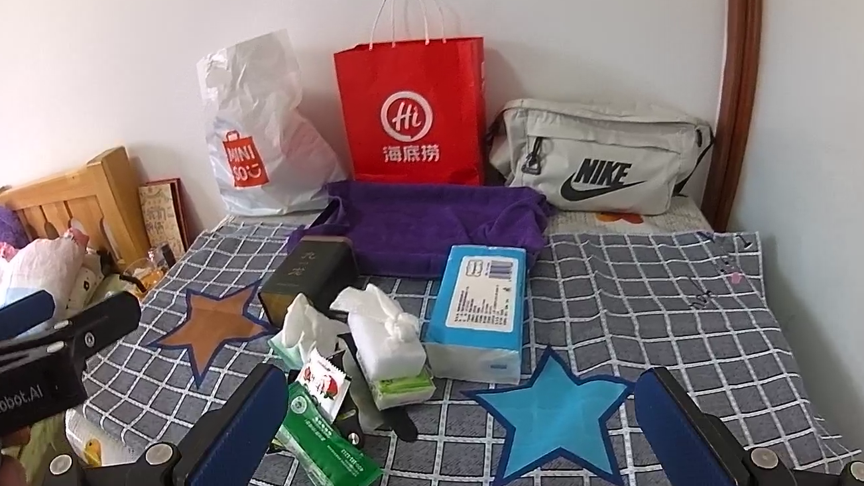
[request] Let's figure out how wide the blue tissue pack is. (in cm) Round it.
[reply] About 9 cm
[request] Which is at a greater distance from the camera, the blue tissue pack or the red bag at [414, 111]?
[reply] The red bag
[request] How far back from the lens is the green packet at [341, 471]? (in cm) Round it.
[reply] About 30 cm
